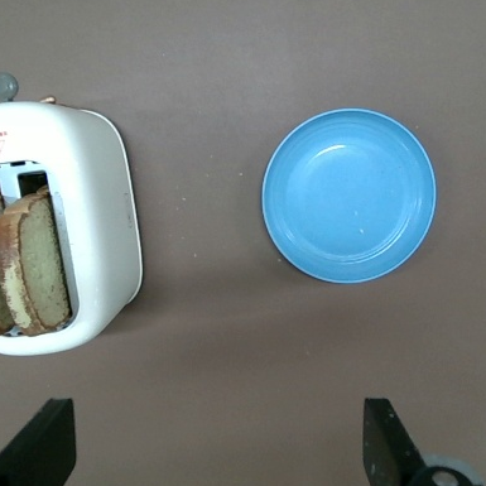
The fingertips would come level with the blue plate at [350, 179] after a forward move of 0.41 meters.
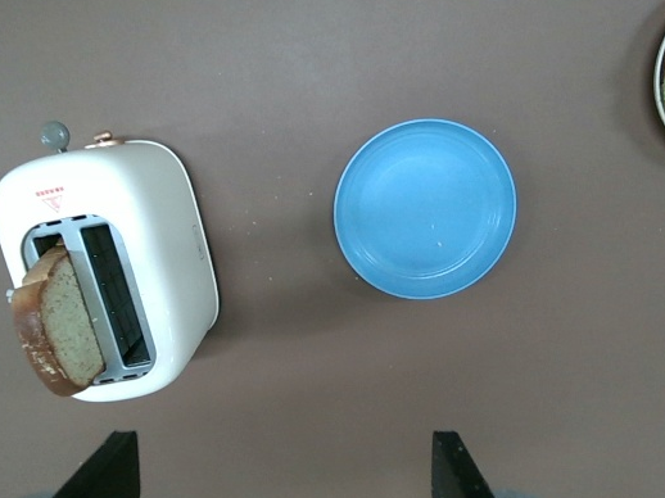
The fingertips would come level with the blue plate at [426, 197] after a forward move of 0.40 meters.
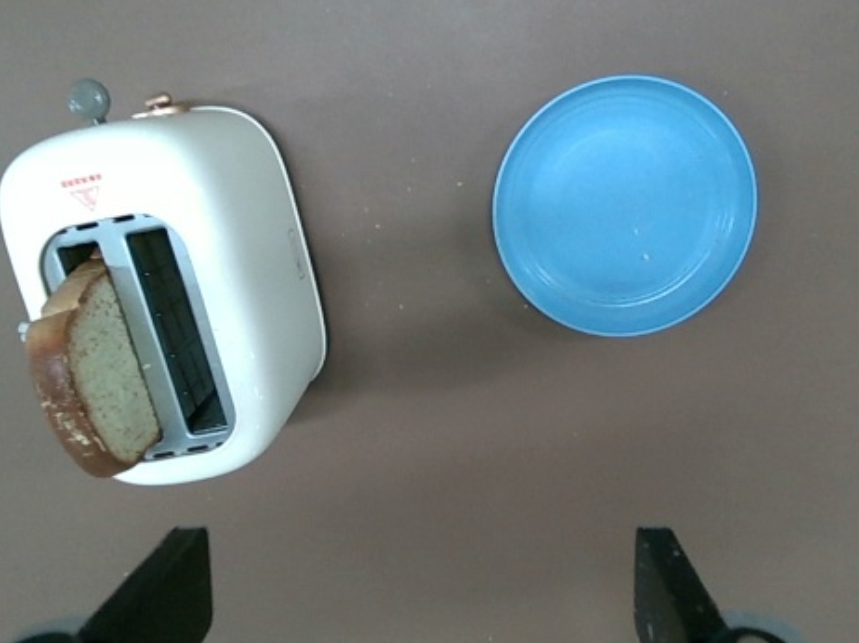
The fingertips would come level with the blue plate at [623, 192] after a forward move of 0.40 meters.
